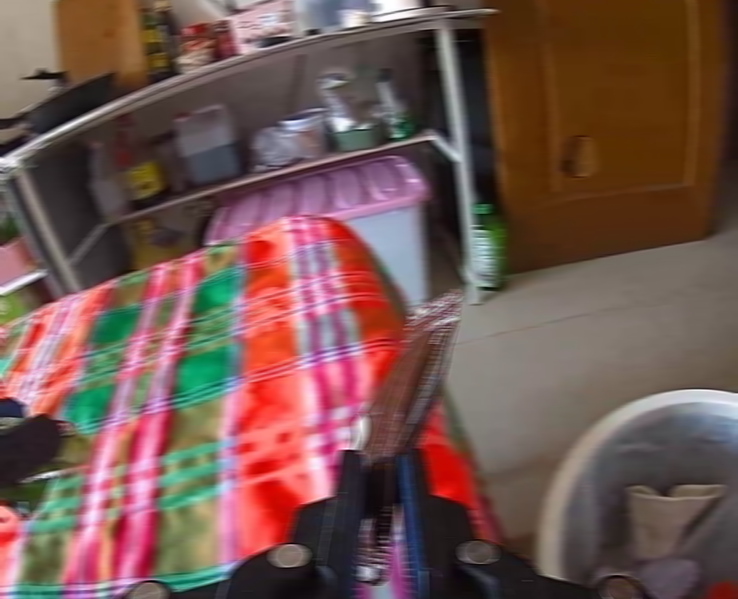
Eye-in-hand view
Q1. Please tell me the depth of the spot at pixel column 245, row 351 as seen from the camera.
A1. The camera is 33cm from the spot at pixel column 245, row 351.

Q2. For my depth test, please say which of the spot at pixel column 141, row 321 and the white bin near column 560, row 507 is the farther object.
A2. I think the spot at pixel column 141, row 321.

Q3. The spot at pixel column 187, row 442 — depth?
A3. Somewhere near 26cm.

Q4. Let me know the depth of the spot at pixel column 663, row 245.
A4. Close to 126cm.

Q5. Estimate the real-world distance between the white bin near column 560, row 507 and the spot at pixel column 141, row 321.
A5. Straight line: 38cm.

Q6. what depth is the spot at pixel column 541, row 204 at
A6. 116cm, roughly.

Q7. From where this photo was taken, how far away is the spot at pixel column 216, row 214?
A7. Estimated at 128cm.

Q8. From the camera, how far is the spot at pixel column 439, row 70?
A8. Somewhere near 116cm.

